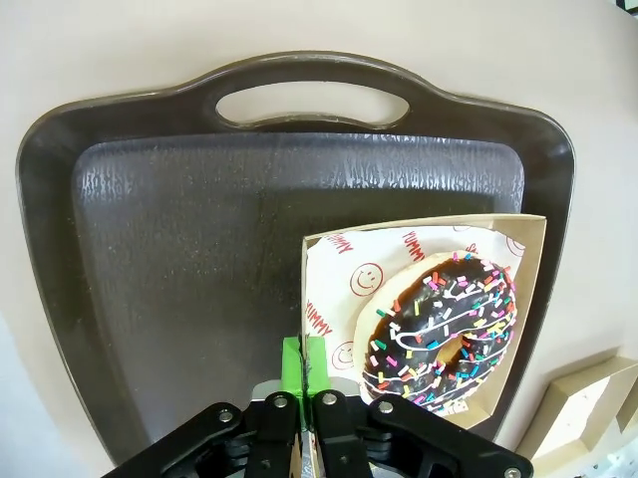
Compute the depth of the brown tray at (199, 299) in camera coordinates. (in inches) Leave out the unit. 7.3
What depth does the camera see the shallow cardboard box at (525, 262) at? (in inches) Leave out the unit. 6.9
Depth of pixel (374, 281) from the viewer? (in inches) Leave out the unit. 6.2
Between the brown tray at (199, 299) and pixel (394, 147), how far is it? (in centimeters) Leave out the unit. 12.9
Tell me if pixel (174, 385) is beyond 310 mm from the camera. no
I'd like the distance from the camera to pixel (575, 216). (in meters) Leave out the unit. 0.203
